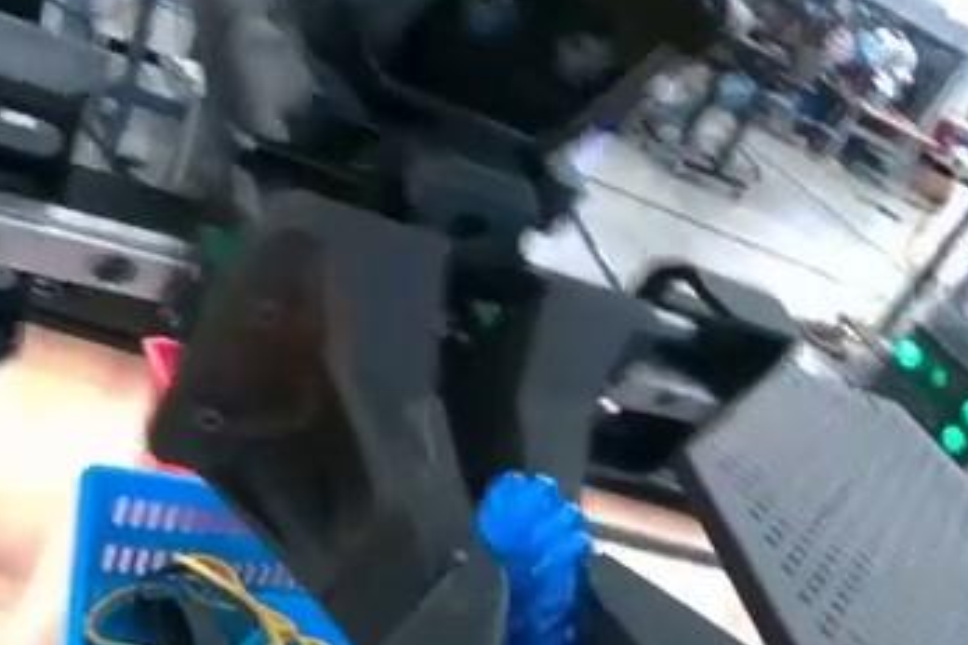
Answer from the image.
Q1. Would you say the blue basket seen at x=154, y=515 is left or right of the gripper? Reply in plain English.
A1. Relative to the end effector, the blue basket seen at x=154, y=515 falls on the left.

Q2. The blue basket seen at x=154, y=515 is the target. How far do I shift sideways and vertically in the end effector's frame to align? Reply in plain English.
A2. The in-plane displacement from the gripper axis to the blue basket seen at x=154, y=515 amounts to 14.7 centimetres left and 11.2 centimetres down.

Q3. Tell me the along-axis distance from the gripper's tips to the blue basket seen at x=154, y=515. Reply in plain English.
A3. Counting only the direction the gripper points, the blue basket seen at x=154, y=515 is ahead of the jaw tips by 26.1 centimetres.

